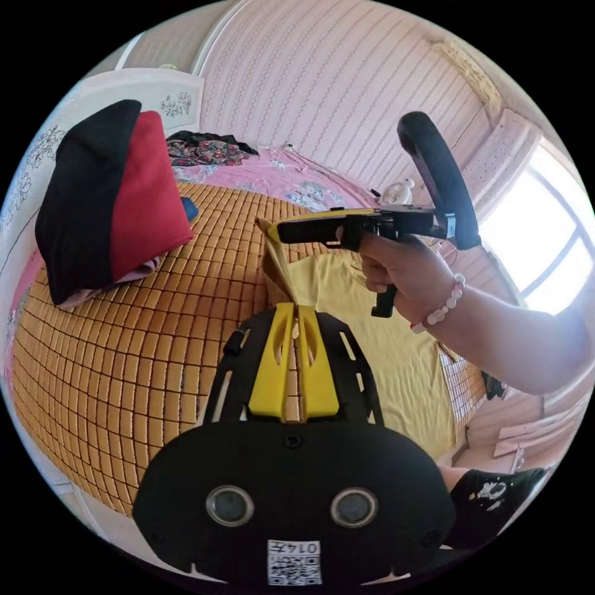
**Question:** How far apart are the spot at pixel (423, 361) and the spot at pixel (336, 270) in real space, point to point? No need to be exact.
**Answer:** 14 inches

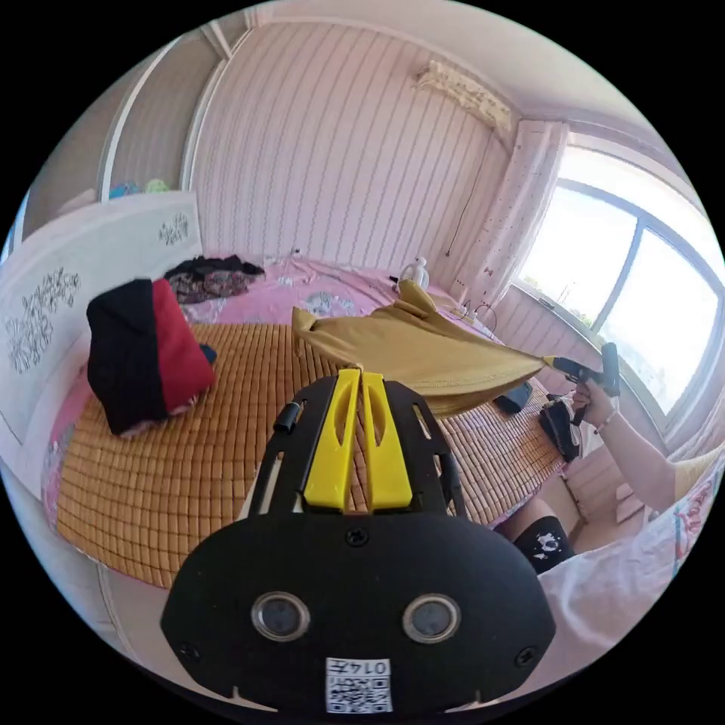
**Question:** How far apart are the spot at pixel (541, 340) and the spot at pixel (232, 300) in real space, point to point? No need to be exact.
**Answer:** 87 inches

